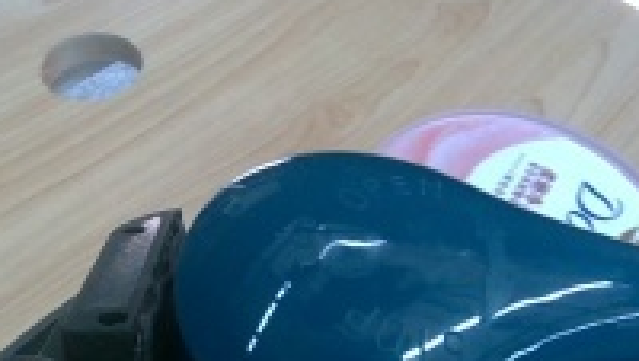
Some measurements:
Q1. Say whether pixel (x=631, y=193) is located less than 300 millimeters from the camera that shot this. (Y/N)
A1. Y

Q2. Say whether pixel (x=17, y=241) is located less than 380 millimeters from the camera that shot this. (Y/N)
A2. Y

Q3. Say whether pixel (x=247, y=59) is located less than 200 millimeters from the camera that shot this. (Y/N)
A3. N

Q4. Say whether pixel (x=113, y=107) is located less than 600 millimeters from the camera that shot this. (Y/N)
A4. Y

